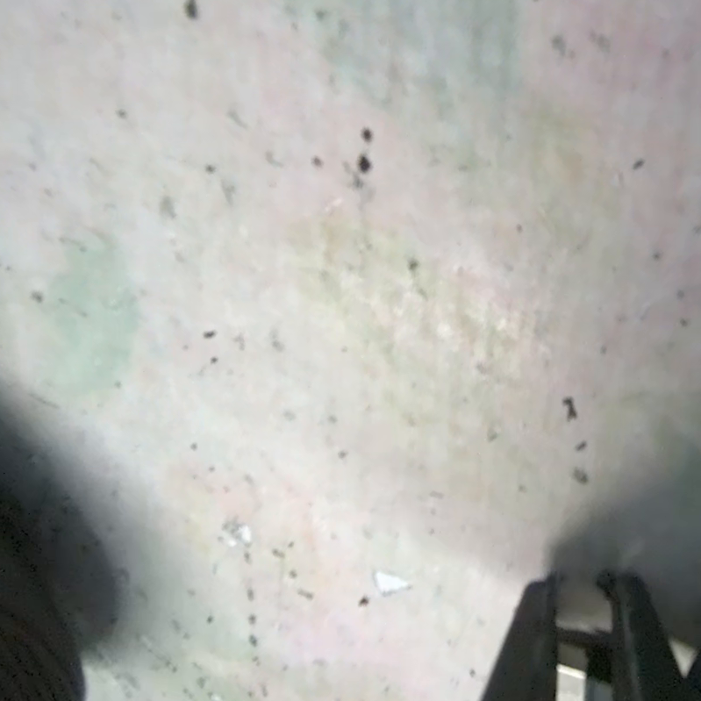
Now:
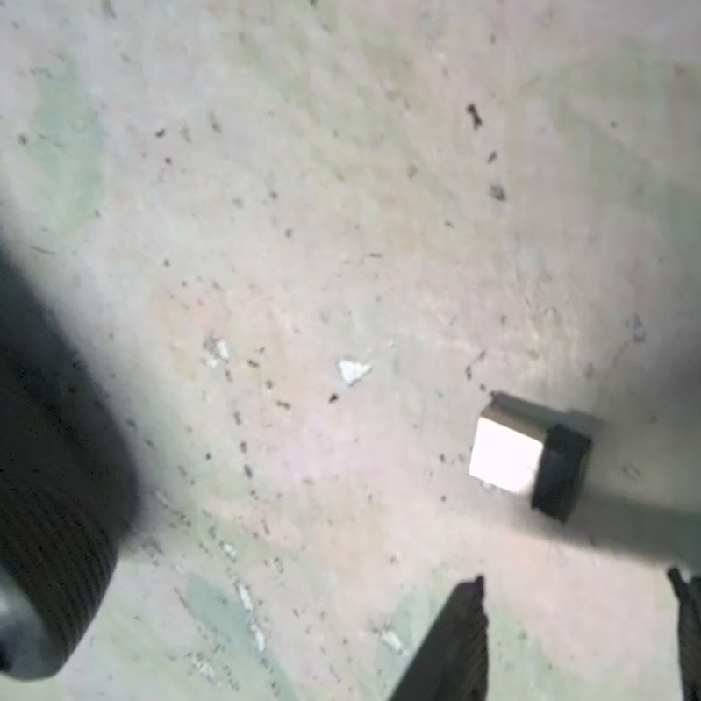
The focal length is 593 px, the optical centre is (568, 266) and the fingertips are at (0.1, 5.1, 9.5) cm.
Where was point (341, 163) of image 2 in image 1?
[415, 411]
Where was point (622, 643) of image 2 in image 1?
out of view
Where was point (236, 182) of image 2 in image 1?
[290, 398]
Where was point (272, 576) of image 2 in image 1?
out of view
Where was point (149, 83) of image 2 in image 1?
[204, 287]
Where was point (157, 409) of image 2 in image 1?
[157, 567]
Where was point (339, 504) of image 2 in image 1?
[350, 687]
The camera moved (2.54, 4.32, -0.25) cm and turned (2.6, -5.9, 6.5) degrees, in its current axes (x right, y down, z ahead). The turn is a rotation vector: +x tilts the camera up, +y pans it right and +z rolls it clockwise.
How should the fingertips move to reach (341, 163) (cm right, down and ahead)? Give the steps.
Same point in image 1: (415, 411)
Lens distortion: small
Corrected for the turn = (415, 411) rotated by (-2.6, 5.9, -6.5) degrees = (496, 450)
Parallax in y = 450 - 163 = 287 px
Pixels from centre = 450 - 266 = 184 px
Depth = (focal length · move down - pixels from centre · move ahead) / parallax = (593 · 4.32 - 184 · (-0.25)) / 287 = (2561.76 - (-46)) / 287 = 2607.76 / 287 = 9.1 cm
Right of the camera = (x - centre x) · depth / focal length = (341 - 568) · 9.1 / 593 = -3.5 cm
Down from the camera = (y - centre y) · depth / focal length = (163 - 266) · 9.1 / 593 = -1.6 cm
From the fingertips = (right, down, depth) - fingertips = (-3.5, -1.6, 9.1) - (0.1, 5.1, 9.5) = (-3.6, -6.7, -0.4) cm
Would closing now pinch that exact spot? no
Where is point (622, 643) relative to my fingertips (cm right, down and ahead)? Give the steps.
Same point in image 1: out of view, so can't triangulate
Estimated depth ≈ 11.1 cm
Right of the camera ≈ 1.0 cm
Down from the camera ≈ 6.6 cm
From the fingertips = (right, down, depth) - fingertips = (1.0, 6.6, 11.1) - (0.1, 5.1, 9.5) = (0.9, 1.5, 1.6) cm
Would closing now pinch that exact spot? no
